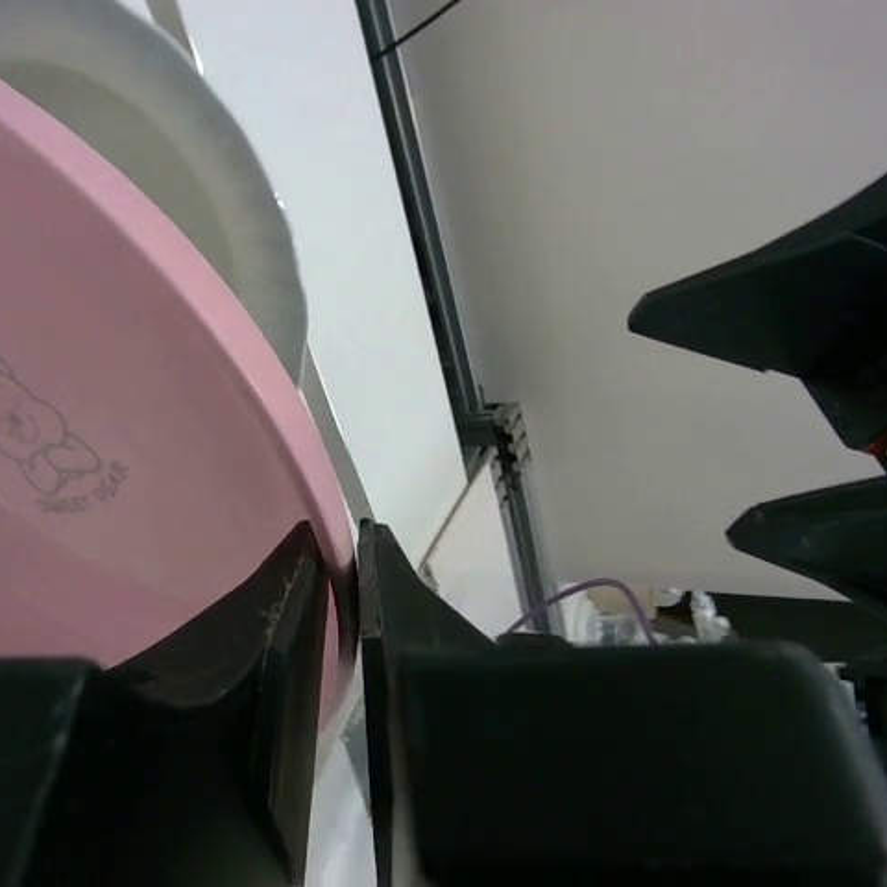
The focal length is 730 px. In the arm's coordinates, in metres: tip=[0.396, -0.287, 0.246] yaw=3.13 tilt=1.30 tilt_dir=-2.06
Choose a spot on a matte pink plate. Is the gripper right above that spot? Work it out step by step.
Matte pink plate: at (56, 438)
Where the gripper would land: (186, 538)
Offset right in the image ≈ -0.022 m
Offset up in the image ≈ 0.023 m
Image right, in the arm's axes = (cos(yaw), sin(yaw)) = (cos(3.13), sin(3.13)) = (-1.000, 0.012)
Image up, in the arm's axes = (-sin(yaw), cos(yaw)) = (-0.012, -1.000)
Move = offset right × image right + offset up × image up = -0.022 × (-1.000, 0.012) + 0.023 × (-0.012, -1.000) = (0.022, -0.023) m
Target = tip + move = (0.396, -0.287) + (0.022, -0.023) = (0.418, -0.310) m
Length of the move = √(0.022² + (-0.023)²) = 0.032 m
Lined up (within 0.02 m)? 0.032 ≥ 0.02, so no
